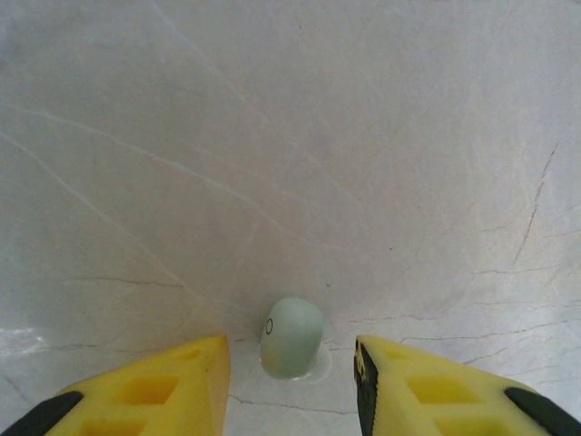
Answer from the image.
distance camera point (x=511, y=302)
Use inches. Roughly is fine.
5 in

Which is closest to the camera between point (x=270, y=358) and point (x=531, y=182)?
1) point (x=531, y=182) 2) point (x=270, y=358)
2

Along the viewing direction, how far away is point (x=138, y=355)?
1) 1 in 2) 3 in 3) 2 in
2

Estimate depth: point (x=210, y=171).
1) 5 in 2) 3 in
2

